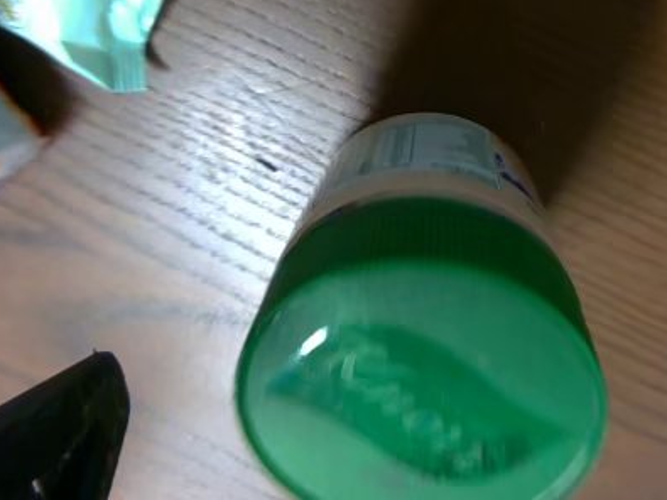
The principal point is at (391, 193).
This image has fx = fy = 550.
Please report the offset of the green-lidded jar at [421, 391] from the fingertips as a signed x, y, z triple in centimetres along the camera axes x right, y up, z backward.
(0.5, 0.2, 0.3)
